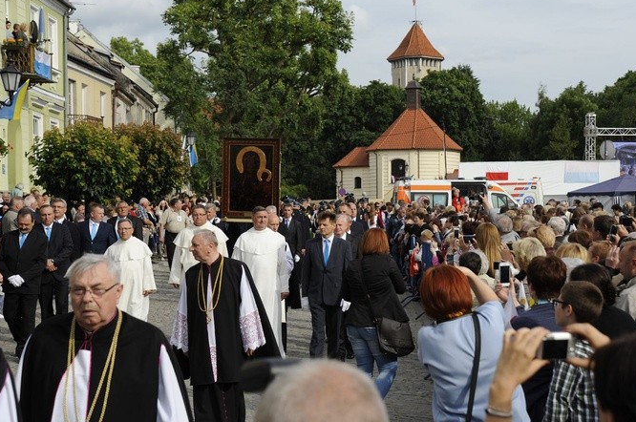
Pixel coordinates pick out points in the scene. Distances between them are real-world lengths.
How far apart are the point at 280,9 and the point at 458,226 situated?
34911 mm

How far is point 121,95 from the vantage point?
49.3 metres

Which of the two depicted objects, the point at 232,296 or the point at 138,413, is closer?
the point at 138,413

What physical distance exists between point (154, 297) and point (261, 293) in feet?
25.8

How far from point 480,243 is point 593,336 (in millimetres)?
6266

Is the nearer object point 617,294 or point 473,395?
point 473,395

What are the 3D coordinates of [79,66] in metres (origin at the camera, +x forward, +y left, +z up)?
(40.38, 9.73, 5.91)

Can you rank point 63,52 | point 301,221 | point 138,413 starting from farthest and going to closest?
point 63,52, point 301,221, point 138,413

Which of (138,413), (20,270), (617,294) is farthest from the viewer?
(20,270)

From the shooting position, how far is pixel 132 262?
12.1 meters

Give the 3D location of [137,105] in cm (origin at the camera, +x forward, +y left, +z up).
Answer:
(5632, 1032, 602)

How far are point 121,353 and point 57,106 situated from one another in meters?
32.8

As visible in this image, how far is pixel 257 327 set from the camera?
28.9ft

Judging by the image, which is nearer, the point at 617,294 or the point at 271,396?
the point at 271,396

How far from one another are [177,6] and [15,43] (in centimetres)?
2130

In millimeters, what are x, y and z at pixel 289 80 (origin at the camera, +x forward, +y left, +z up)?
(49689, 1418, 6564)

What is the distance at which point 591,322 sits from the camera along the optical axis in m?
4.91

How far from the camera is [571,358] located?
2712mm

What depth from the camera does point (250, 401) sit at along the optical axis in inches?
400

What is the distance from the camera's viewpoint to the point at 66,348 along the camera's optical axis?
16.3ft

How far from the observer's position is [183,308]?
8969 mm

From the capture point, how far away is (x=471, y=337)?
15.6ft

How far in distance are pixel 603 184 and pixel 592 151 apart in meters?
34.1
